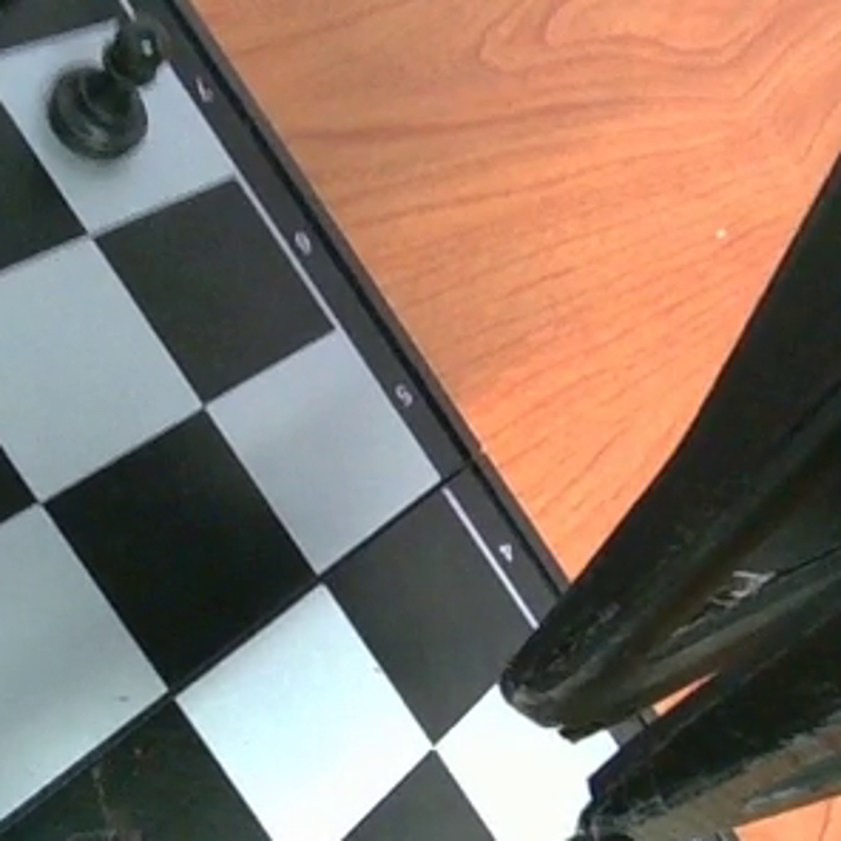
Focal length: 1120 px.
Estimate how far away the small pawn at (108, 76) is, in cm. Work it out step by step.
Real size ≈ 2.1 cm
Edges: (87, 154), (124, 22)
Apparent size = √((124 - 87)² + (154 - 22)²) = 137 px
Depth = focal length × real size / apparent size = 1120 × 2.1 / 137 = 17.2 cm
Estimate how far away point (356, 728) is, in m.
0.170
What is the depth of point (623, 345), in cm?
25.7
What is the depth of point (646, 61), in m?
0.298
